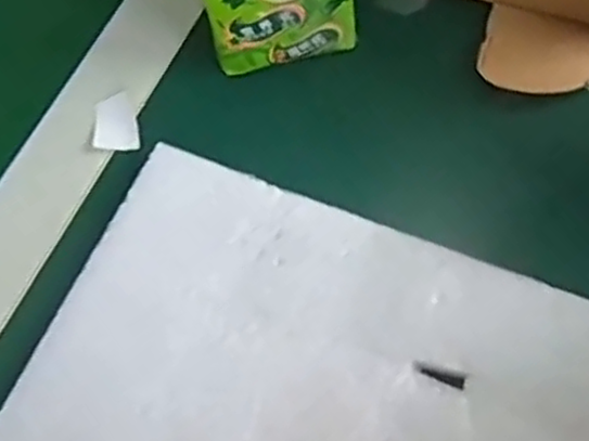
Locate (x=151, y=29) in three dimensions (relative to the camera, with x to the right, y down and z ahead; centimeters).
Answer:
(-7.0, -9.3, 38.2)

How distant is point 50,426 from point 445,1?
25.8 centimetres

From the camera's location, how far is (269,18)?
34.1 cm

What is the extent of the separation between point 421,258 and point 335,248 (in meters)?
0.035

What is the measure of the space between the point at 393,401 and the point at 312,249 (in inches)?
2.68

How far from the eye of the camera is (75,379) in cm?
30.8

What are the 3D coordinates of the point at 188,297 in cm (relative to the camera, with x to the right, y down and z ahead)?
(-4.2, 3.0, 31.5)

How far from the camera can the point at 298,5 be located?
338 mm

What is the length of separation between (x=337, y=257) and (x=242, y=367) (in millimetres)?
58

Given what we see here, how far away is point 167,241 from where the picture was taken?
0.326 m

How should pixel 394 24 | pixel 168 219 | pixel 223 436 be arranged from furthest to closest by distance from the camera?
pixel 394 24 > pixel 168 219 > pixel 223 436

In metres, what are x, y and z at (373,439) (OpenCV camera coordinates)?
(0.029, 0.080, 0.291)

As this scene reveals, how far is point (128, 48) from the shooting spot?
1.233ft

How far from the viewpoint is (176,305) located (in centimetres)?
31.4

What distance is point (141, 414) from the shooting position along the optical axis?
30.1 cm

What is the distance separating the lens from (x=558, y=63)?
353 millimetres

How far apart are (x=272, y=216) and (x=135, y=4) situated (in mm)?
138

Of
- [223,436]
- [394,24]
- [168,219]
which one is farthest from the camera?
[394,24]

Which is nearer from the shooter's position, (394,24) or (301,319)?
(301,319)

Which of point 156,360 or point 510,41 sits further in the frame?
point 510,41

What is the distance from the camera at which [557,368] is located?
0.294 meters

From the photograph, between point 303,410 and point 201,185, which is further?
point 201,185
